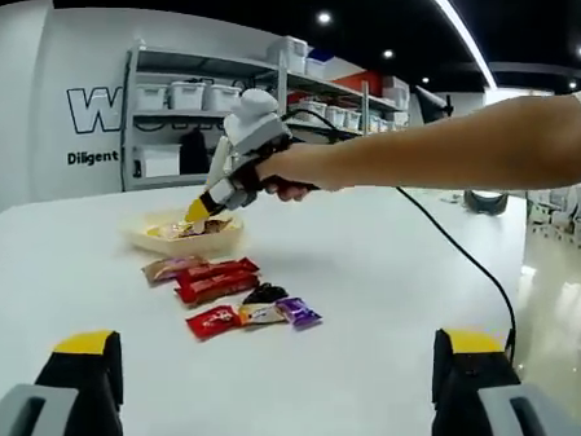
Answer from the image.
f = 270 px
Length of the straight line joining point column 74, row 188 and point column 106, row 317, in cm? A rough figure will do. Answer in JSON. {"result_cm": 261}
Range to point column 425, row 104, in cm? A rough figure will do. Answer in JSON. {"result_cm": 183}
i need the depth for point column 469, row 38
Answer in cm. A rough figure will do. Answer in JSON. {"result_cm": 232}
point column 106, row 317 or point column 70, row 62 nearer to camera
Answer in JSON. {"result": "point column 106, row 317"}
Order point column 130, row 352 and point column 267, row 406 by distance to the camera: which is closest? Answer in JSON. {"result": "point column 267, row 406"}
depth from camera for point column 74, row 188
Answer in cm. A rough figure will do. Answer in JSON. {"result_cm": 199}
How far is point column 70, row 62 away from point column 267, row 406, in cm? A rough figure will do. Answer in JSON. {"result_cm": 303}
